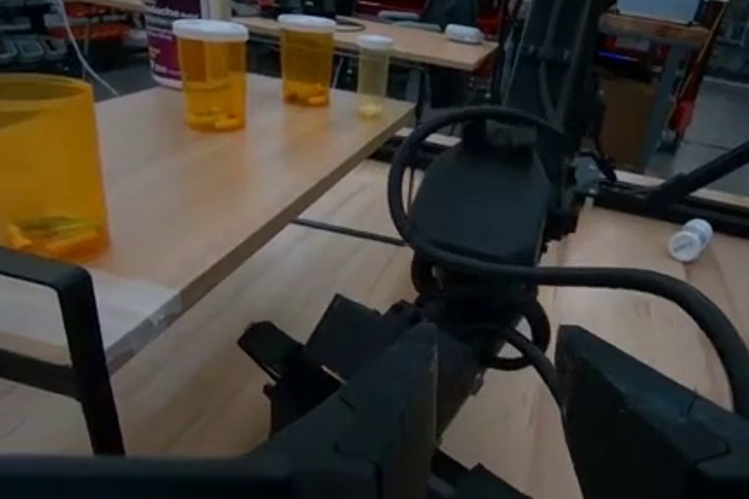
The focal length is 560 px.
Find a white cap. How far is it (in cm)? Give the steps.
Position in the image: (206, 30)
Endpoints: (173, 30), (247, 30)
Size in the image = 247 - 173 = 74 px
Physical size ≈ 4.4 cm
Distance from the camera = focal length × physical size / size in the image = 560 × 4.4 / 74 = 33.3 cm
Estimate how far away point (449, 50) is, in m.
2.362
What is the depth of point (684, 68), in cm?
251.3
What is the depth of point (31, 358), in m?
0.170
